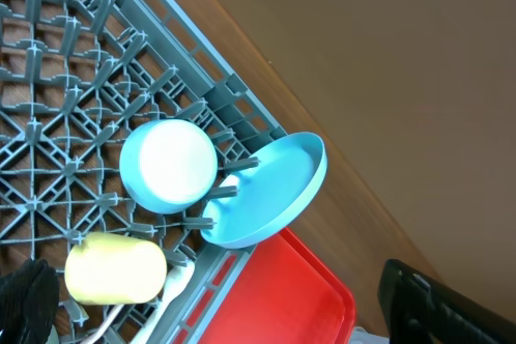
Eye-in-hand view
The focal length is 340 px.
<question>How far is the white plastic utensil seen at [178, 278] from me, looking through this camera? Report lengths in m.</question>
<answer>0.420 meters</answer>
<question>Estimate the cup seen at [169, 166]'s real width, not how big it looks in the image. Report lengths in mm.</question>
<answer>111 millimeters</answer>
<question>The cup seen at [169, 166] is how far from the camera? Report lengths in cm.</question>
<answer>37.5 centimeters</answer>
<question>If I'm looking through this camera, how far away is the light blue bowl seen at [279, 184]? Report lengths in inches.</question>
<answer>15.9 inches</answer>
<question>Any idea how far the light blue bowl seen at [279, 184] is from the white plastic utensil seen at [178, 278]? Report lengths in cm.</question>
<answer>17.1 centimeters</answer>
